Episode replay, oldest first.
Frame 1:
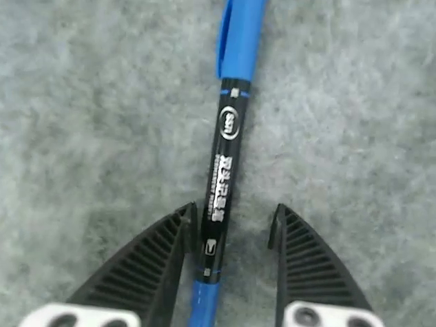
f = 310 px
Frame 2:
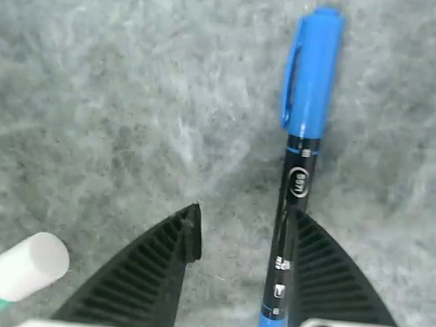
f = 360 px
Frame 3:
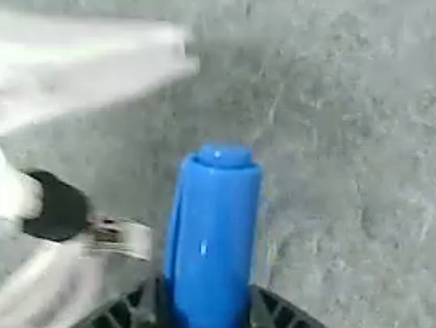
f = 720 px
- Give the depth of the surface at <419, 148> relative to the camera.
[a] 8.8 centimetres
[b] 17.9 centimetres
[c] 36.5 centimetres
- c
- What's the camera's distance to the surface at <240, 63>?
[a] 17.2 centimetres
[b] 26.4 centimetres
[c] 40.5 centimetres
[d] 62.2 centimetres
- c
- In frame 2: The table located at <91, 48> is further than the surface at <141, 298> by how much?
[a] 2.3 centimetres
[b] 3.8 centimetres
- b
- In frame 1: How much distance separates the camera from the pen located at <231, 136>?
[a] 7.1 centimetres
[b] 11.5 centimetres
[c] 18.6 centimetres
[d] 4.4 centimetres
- b
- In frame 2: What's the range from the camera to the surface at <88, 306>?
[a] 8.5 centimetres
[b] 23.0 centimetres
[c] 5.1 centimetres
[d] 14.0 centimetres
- a
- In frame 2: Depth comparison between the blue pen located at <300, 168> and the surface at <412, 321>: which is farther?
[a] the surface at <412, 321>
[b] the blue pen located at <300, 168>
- a
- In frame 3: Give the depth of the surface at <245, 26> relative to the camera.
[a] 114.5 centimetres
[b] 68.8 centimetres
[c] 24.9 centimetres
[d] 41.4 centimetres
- d
